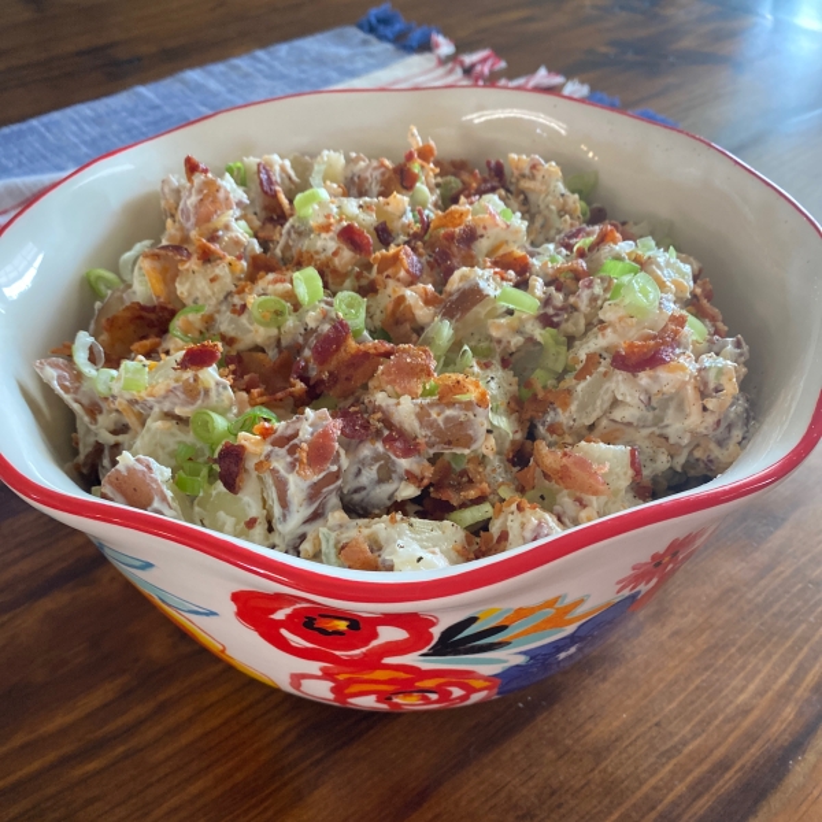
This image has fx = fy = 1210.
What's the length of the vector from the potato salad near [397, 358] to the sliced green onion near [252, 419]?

4.4cm.

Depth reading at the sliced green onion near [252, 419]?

33.4cm.

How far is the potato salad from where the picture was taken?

33.9cm.

